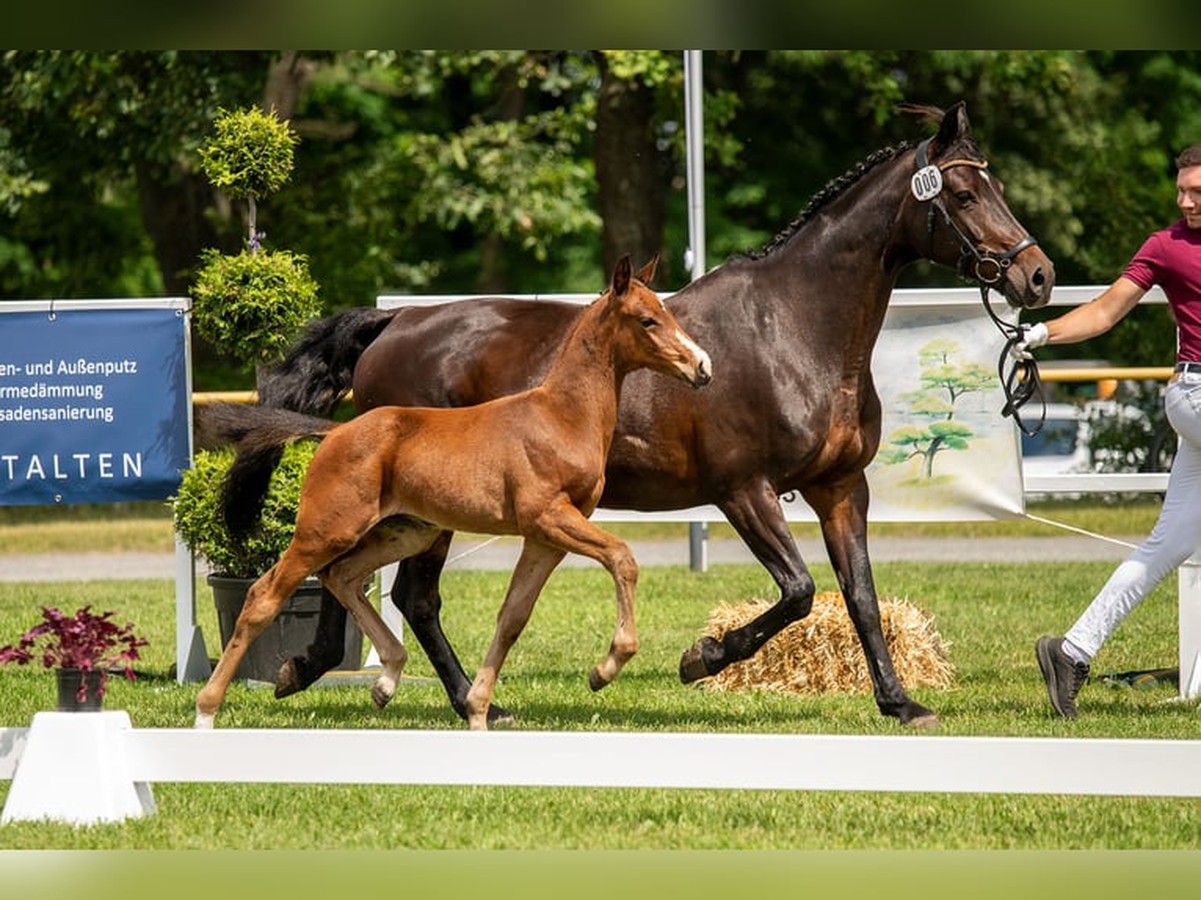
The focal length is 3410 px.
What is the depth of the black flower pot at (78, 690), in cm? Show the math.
Endpoints: (57, 690), (105, 690)
Actual size ≈ 15.7 cm
Size in pixels = 105 - 57 = 48 px
Depth = focal length · actual size / size in pixels = 3410 · 15.7 / 48 = 1115.4 cm
